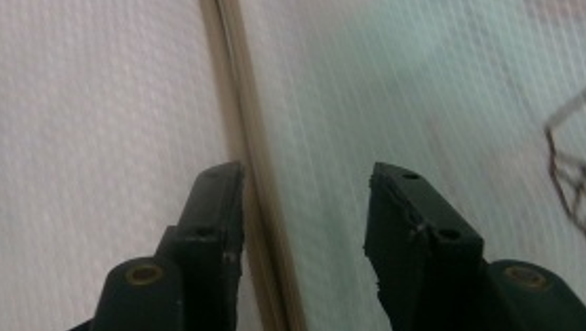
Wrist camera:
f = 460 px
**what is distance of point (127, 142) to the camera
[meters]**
0.143 meters

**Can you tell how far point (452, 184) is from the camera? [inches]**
6.0 inches

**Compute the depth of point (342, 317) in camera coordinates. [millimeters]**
140 millimeters

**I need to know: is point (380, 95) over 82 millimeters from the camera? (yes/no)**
Yes

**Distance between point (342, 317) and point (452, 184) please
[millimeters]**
55 millimeters

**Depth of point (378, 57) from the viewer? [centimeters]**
15.8 centimeters

